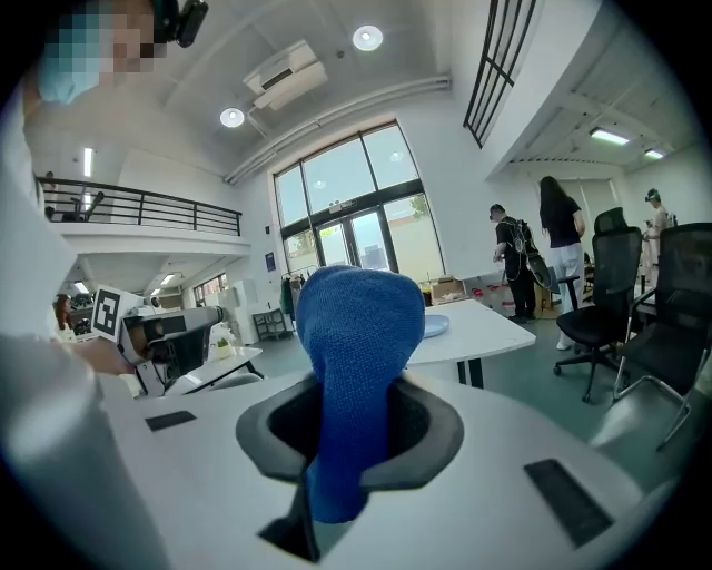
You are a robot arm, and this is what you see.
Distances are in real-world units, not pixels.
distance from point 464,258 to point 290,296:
3.49 metres
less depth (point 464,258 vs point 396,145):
point 464,258
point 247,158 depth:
3.67 metres
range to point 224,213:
3.67 metres
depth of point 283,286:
3.49 metres
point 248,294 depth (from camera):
3.92 metres
